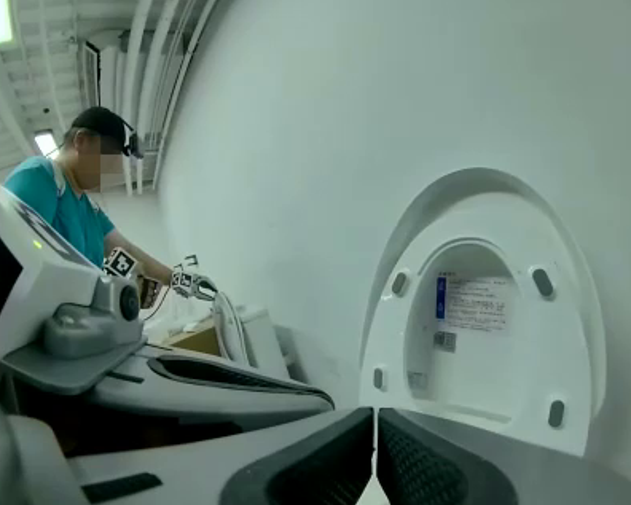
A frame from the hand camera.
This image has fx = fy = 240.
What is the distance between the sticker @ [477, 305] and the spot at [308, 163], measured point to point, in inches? around 26.4 in
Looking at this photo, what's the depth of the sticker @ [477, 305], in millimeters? around 347 mm
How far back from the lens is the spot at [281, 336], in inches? around 45.6 in
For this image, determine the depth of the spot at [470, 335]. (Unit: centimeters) around 34.9 cm
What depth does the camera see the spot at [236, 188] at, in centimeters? around 130.7 cm
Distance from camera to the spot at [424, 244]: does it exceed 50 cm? no
